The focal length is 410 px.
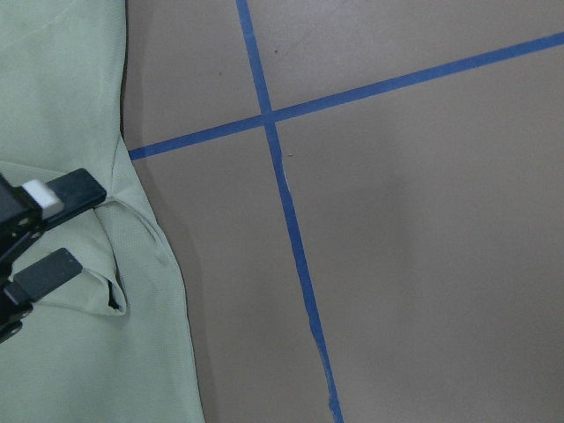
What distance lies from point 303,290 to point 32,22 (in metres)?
0.371

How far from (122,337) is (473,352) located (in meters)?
0.308

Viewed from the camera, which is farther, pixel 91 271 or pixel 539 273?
pixel 91 271

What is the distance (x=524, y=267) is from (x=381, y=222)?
0.122 metres

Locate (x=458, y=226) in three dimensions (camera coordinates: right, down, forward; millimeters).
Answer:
(148, 13, 344)

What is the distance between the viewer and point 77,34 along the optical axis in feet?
1.275

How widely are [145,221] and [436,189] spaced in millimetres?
253

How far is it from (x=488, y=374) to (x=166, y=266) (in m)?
0.289

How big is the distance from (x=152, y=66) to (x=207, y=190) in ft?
0.427

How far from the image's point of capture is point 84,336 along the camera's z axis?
0.378 meters

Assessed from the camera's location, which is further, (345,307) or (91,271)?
(91,271)

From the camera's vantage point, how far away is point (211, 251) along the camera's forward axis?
1.209 feet

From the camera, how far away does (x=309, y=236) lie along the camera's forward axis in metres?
0.359

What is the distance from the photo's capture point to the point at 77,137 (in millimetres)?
382

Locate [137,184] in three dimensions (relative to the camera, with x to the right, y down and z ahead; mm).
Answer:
(-133, -23, 370)

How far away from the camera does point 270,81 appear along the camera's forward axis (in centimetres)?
36.9

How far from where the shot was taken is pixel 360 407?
0.347 metres

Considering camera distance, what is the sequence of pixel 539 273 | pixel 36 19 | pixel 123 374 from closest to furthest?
pixel 539 273
pixel 123 374
pixel 36 19

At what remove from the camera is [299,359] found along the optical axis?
35.5 centimetres

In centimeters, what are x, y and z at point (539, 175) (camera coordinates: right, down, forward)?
(21.4, -2.9, 33.9)

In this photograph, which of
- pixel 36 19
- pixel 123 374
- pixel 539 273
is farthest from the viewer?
pixel 36 19

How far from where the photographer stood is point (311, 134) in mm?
363

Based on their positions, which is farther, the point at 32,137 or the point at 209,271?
the point at 32,137
